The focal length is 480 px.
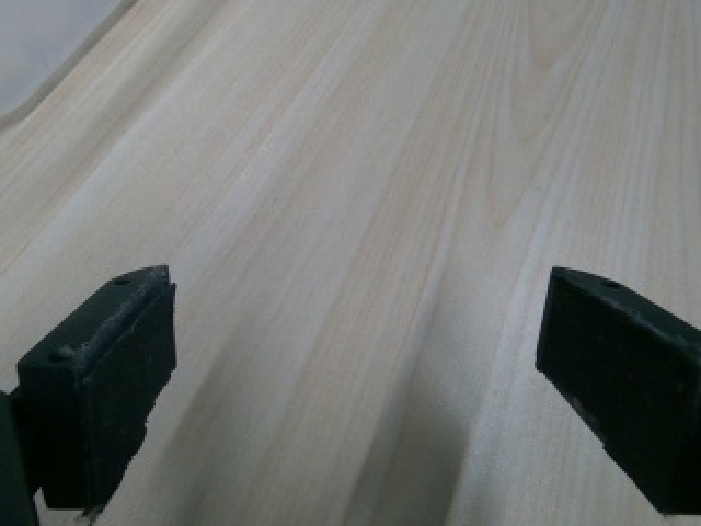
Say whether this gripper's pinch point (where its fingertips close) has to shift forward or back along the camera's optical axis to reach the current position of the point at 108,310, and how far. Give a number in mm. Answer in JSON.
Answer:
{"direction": "back", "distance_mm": 41}

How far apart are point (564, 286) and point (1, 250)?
5.51 inches

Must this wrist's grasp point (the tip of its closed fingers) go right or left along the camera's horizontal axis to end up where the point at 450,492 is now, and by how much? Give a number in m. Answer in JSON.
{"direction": "right", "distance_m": 0.023}

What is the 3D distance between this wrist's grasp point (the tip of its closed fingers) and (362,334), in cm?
2.1

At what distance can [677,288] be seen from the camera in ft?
0.512

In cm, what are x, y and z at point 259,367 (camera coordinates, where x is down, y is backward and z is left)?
(2.7, -12.2, 2.4)

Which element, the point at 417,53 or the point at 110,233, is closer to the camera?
the point at 110,233

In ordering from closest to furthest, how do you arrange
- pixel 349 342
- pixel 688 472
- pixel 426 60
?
1. pixel 688 472
2. pixel 349 342
3. pixel 426 60

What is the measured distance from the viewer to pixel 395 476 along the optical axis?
0.380ft

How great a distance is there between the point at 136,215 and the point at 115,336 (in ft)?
0.249

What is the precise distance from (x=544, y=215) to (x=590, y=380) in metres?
0.086

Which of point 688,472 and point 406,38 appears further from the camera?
point 406,38

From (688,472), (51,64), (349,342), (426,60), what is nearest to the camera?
(688,472)

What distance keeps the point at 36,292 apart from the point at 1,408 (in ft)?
0.244

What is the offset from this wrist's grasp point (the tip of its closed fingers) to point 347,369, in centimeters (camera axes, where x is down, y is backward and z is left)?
(2.0, -1.2, 0.2)

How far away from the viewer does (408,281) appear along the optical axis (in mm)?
141

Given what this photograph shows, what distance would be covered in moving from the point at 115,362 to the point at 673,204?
0.601 ft

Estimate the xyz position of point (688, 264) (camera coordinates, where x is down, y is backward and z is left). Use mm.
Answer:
(0, -161, -109)

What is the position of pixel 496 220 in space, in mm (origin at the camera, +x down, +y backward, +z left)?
(-14, -157, -46)

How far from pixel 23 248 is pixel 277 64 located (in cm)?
10.5

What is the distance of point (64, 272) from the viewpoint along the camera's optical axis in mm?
124

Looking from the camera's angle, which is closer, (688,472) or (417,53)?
(688,472)

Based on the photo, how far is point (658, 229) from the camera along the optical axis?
0.545 ft

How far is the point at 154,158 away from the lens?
145mm

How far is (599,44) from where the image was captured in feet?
0.685

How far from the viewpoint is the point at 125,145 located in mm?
146

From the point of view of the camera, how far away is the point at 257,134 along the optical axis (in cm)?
15.7
